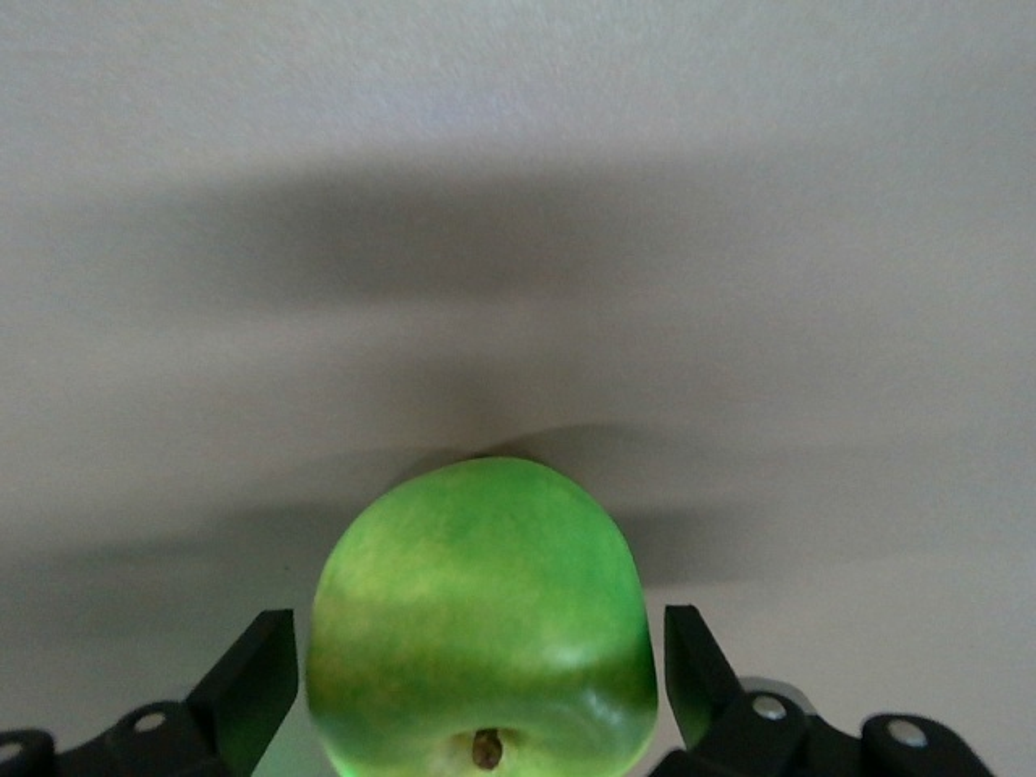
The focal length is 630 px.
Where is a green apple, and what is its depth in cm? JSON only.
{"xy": [479, 643], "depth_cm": 11.6}
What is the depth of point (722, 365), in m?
0.16
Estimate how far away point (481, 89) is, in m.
0.13
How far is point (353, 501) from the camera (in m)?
0.18
